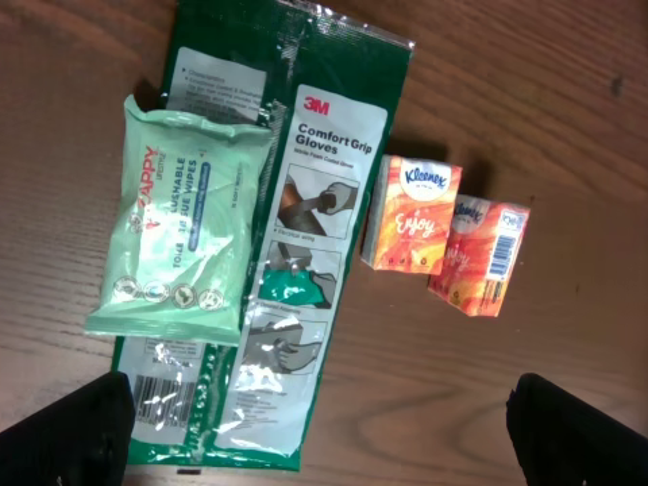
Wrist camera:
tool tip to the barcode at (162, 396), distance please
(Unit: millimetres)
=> 211 mm
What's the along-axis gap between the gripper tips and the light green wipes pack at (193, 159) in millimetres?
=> 151 mm
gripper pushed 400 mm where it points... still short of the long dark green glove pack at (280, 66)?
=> nope
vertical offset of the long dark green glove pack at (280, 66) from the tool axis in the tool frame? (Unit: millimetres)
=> up 53 mm
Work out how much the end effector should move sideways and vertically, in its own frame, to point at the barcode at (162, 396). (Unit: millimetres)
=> left 97 mm, down 133 mm
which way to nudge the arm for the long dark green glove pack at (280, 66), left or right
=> left
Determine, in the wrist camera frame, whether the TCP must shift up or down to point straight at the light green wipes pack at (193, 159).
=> up
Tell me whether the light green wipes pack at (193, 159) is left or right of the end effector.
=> left
